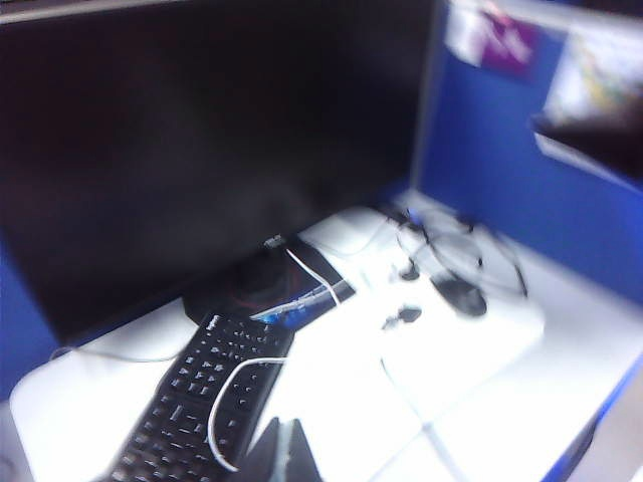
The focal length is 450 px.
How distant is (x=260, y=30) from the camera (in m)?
0.50

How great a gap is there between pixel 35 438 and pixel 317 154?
53.8 centimetres

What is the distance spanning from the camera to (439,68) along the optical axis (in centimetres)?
95.6

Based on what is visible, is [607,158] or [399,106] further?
[399,106]

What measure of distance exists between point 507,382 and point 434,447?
0.17 m

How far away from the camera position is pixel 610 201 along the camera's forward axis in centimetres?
78.4

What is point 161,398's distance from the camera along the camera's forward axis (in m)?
0.61

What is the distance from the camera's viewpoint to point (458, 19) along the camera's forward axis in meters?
0.88

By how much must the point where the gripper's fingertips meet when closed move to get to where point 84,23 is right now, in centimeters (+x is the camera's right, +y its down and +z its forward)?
(-20.0, -22.5, 29.5)

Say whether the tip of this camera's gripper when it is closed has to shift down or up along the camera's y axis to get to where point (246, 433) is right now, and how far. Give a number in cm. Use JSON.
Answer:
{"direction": "down", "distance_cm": 20.1}

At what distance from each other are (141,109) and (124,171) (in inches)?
2.71

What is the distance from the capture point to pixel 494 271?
93.3cm

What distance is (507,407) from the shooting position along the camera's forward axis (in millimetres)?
687

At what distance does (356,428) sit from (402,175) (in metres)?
0.43

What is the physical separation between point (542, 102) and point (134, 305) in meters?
0.74

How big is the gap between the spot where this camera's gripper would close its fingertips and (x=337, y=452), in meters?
0.54

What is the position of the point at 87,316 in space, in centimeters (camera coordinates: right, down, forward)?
(-29.2, 9.0, 55.4)

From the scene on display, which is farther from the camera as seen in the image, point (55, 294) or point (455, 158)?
point (455, 158)

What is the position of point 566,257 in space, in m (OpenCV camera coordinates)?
(0.462, 0.030, 0.898)

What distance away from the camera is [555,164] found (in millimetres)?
836

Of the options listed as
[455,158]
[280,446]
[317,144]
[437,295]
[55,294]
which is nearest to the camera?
[280,446]

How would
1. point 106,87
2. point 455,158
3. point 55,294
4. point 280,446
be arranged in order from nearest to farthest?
point 280,446 < point 106,87 < point 55,294 < point 455,158

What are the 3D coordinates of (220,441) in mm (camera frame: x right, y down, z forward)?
(-135, 246, 565)

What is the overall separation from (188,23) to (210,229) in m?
0.25

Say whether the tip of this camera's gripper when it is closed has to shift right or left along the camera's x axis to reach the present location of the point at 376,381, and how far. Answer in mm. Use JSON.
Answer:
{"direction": "right", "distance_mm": 76}

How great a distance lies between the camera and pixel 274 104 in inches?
22.08

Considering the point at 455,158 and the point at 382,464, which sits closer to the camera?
the point at 382,464
